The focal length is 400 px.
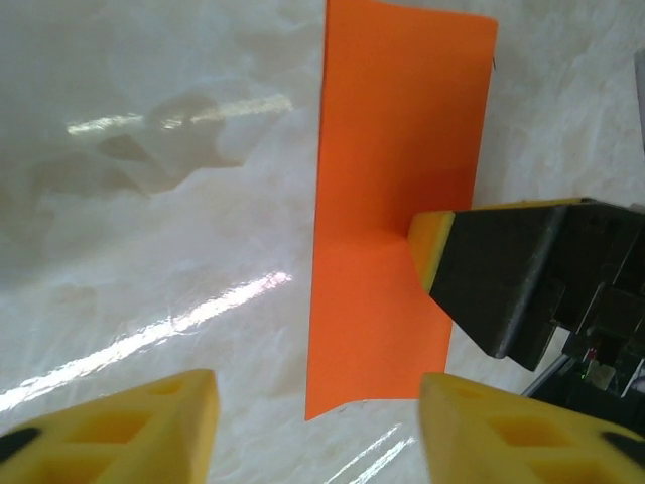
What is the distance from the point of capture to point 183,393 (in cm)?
7.7

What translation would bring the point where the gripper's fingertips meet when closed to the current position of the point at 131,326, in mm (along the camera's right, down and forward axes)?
(-63, -7, 40)

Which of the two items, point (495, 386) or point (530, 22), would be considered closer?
point (530, 22)

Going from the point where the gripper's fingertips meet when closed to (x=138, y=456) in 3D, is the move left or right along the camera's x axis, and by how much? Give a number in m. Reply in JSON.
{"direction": "left", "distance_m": 0.026}

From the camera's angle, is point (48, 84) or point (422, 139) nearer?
point (48, 84)

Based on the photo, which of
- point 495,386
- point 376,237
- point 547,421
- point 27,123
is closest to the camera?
point 547,421

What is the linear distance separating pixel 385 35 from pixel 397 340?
156mm

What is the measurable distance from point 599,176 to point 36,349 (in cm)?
41.9

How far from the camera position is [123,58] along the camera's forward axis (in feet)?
0.37

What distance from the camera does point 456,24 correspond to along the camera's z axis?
192 millimetres

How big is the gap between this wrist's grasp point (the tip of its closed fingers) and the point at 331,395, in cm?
11.8

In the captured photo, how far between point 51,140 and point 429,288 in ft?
0.44

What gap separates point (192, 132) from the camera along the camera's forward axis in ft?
0.43

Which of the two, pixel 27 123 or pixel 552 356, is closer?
pixel 27 123

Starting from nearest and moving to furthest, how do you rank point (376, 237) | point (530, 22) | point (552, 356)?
point (376, 237) < point (530, 22) < point (552, 356)

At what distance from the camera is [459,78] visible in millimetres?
203

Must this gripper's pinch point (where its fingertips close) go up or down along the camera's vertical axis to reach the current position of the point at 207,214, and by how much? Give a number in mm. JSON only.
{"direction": "up", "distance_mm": 45}

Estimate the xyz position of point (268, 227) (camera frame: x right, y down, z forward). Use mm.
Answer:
(-19, -7, 156)

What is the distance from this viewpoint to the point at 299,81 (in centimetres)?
14.9

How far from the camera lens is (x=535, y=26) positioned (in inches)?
9.18

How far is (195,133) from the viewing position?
5.13 inches

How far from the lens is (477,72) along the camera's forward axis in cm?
21.0

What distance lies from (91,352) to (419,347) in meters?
0.18

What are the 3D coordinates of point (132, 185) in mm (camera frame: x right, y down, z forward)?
(-57, -19, 123)

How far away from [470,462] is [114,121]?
122mm

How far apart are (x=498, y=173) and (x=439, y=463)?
210 mm

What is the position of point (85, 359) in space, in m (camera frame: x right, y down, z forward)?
(-0.075, 0.037, 0.127)
